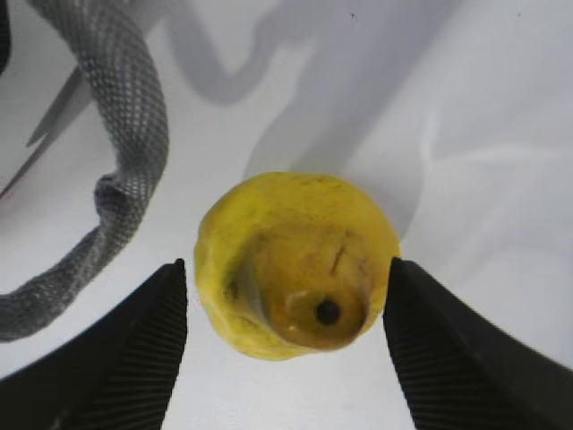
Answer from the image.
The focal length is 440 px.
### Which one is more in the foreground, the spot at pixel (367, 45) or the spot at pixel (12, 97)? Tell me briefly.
The closer one is the spot at pixel (367, 45).

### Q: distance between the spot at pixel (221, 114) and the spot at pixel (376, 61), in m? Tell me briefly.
Around 0.076 m, point to point.

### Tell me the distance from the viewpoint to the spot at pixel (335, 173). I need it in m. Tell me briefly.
Its depth is about 0.200 m.

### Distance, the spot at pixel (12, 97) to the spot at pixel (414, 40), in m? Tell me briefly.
Close to 0.200 m.

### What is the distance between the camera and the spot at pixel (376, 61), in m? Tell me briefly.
It's 0.196 m away.

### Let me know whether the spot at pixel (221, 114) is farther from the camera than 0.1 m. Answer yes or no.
yes

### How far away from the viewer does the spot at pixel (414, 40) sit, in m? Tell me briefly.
I'd say 0.193 m.

